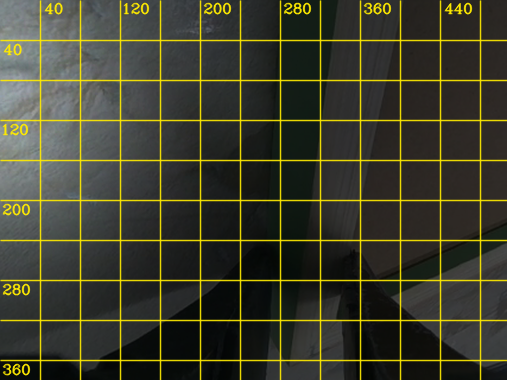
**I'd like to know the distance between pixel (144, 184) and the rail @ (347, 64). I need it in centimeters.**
5.1 cm

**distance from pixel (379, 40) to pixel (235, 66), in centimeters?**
3.1 cm

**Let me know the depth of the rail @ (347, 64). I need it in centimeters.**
10.2 cm

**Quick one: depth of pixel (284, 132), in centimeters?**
11.9 cm

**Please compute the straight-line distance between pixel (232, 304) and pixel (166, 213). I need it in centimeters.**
3.3 cm

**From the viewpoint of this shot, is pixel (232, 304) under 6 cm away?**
no

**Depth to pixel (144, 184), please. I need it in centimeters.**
11.7 cm

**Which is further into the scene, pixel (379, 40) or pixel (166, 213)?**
pixel (166, 213)

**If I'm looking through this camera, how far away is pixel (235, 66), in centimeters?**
10.9 cm

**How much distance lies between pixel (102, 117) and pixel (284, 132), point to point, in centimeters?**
3.9 cm

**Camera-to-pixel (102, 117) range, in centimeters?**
10.4 cm

